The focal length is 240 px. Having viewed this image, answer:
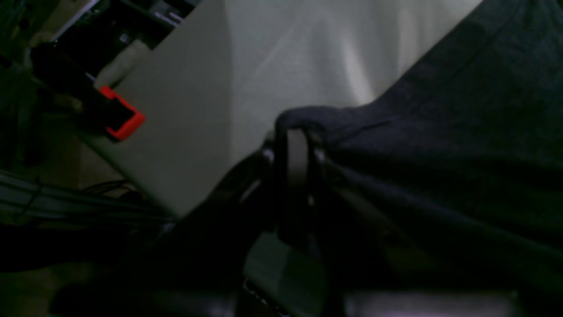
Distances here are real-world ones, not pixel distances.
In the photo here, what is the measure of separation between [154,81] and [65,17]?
5.797 ft

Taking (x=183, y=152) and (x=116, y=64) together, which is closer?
(x=183, y=152)

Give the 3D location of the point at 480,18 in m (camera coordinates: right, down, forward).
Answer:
(0.173, -0.127, 0.209)

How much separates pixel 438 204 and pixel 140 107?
246 mm

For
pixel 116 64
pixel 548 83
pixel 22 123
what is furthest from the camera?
pixel 22 123

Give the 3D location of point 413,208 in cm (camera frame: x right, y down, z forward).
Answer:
(8.5, 3.1, 15.8)

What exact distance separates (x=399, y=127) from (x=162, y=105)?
0.195 metres

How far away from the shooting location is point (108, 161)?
0.197 metres

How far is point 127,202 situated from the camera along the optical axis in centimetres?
66.1

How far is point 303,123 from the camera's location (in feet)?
0.611

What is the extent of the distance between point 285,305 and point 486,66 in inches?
9.42

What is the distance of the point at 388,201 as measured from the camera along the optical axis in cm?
16.2

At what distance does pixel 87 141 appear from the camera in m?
0.202

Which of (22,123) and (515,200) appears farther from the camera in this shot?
(22,123)

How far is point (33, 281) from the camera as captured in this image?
0.902m

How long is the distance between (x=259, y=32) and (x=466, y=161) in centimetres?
20.2

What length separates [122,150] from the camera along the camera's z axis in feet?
0.643

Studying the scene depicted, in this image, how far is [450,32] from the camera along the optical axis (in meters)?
0.207

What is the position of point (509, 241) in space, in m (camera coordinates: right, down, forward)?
(0.139, 0.050, 0.146)

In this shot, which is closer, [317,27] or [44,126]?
[317,27]

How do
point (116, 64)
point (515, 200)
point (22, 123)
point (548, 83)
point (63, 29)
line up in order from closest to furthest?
point (515, 200) < point (548, 83) < point (116, 64) < point (63, 29) < point (22, 123)

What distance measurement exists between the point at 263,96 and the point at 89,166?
1191mm

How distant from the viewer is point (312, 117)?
0.615 ft
